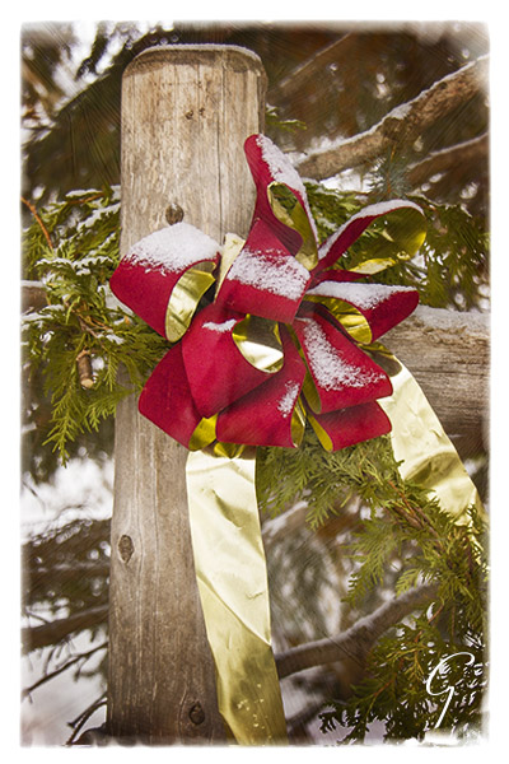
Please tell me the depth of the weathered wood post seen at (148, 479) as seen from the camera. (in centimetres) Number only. 88.2
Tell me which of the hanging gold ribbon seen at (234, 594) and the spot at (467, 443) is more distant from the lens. spot at (467, 443)
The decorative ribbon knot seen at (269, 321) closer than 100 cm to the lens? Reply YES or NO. YES.
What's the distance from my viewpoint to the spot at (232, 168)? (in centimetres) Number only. 88.2
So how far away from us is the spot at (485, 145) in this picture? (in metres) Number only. 0.920
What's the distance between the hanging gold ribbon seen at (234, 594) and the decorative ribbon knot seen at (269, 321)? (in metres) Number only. 0.253
